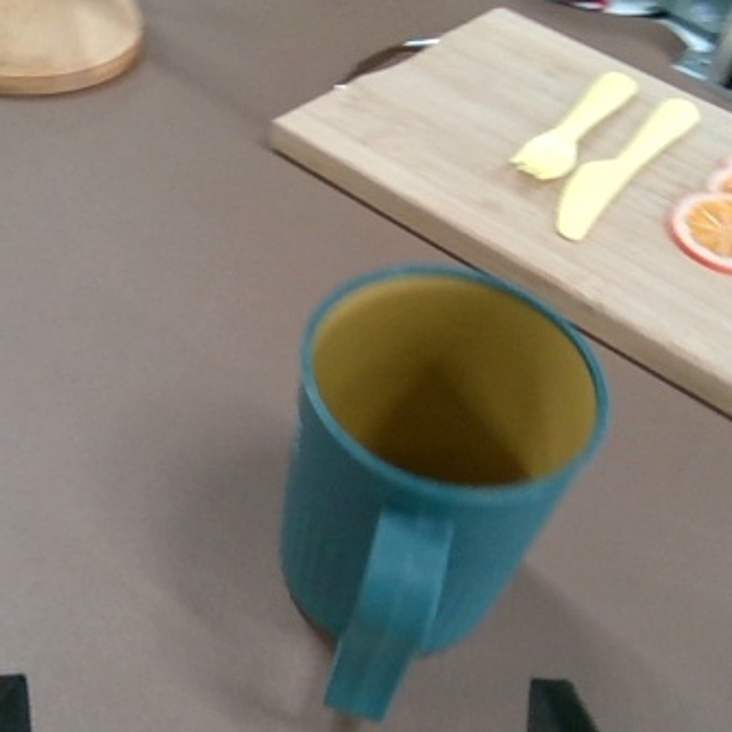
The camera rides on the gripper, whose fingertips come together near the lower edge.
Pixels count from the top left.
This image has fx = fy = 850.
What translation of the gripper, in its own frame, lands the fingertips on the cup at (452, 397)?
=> Right: 4.8 centimeters; up: 5.7 centimeters; forward: 10.5 centimeters
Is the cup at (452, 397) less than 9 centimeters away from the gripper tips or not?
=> No
